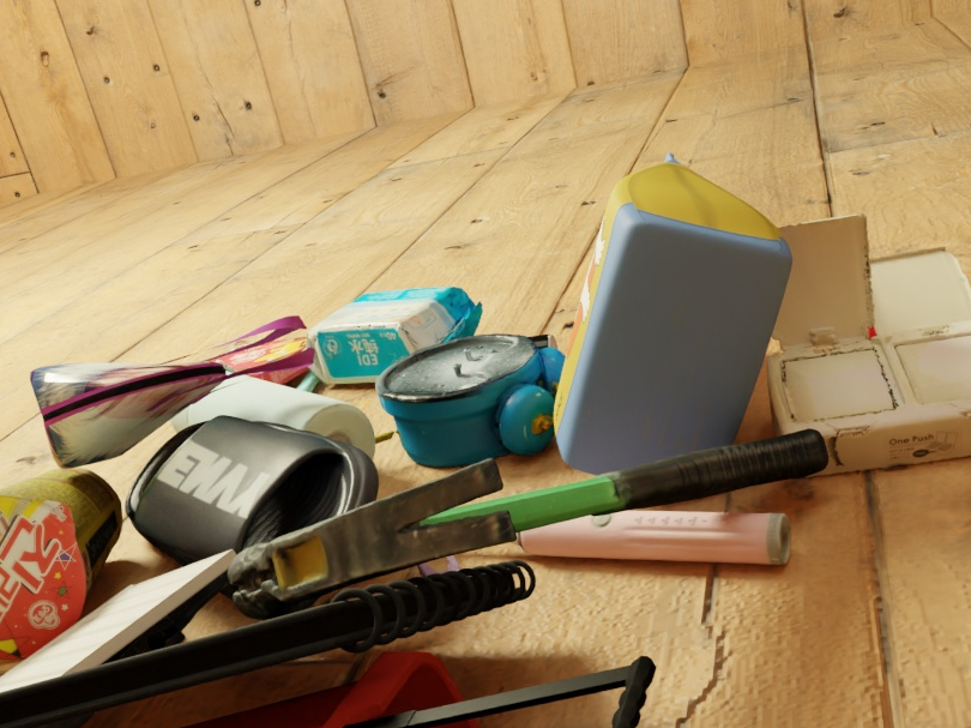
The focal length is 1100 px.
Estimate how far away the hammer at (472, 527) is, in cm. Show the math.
Opposite edges: (229, 584), (816, 432)
True size parallel to the image plane ≈ 27.7 cm
Size in pixels = sqrt((816 - 229)^2 + (584 - 432)^2) = 606 px
Depth = focal length * true size / size in pixels = 1100 * 27.7 / 606 = 50.3 cm
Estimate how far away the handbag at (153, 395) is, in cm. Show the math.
Opposite edges: (42, 417), (313, 361)
True size parallel to the image plane ≈ 17.9 cm
Size in pixels = sqrt((313 - 42)^2 + (417 - 361)^2) = 277 px
Depth = focal length * true size / size in pixels = 1100 * 17.9 / 277 = 71.1 cm
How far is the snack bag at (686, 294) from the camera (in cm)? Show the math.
Opposite edges: (670, 153), (577, 470)
True size parallel to the image plane ≈ 20.6 cm
Size in pixels = sqrt((670 - 577)^2 + (470 - 153)^2) = 330 px
Depth = focal length * true size / size in pixels = 1100 * 20.6 / 330 = 68.7 cm
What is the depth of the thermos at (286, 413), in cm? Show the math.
Opposite edges: (176, 415), (376, 442)
True size parallel to the image plane ≈ 14.8 cm
Size in pixels = sqrt((376 - 176)^2 + (442 - 415)^2) = 202 px
Depth = focal length * true size / size in pixels = 1100 * 14.8 / 202 = 80.6 cm
